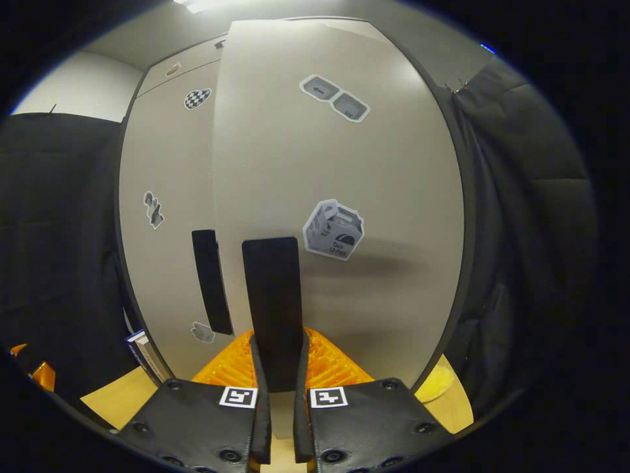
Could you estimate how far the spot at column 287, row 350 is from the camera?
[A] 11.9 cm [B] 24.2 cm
A
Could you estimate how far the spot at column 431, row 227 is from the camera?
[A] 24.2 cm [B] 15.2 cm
B
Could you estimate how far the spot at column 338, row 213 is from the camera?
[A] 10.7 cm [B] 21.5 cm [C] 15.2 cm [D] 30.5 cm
C
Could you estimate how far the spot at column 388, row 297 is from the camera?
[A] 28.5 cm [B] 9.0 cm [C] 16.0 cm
C
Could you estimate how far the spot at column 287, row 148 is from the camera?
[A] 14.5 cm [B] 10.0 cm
A
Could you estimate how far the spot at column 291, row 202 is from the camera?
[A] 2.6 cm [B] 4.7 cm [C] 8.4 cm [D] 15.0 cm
D
